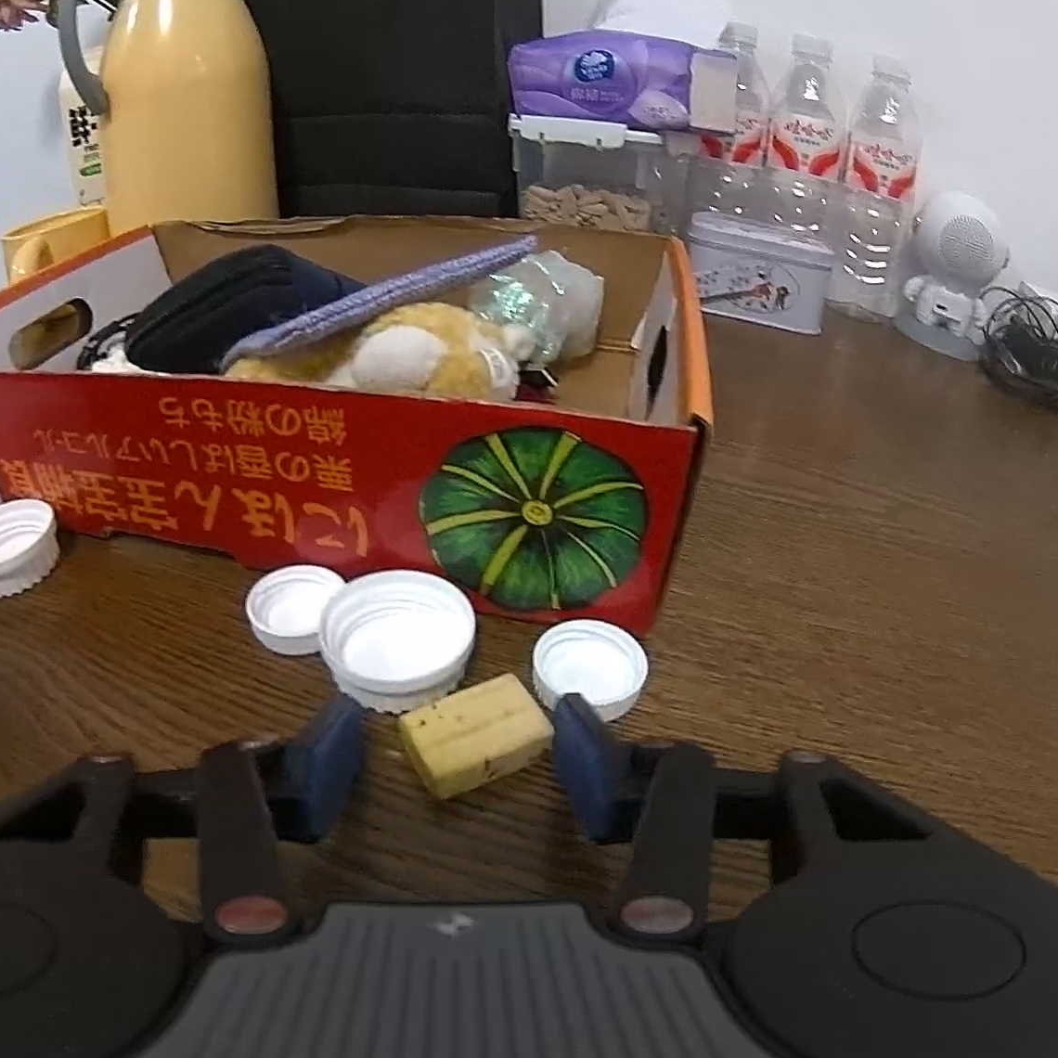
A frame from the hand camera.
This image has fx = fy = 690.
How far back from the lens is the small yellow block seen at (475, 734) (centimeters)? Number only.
15.5

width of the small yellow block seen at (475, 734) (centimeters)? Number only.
2.3

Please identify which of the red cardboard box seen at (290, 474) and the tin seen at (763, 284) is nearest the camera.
red cardboard box

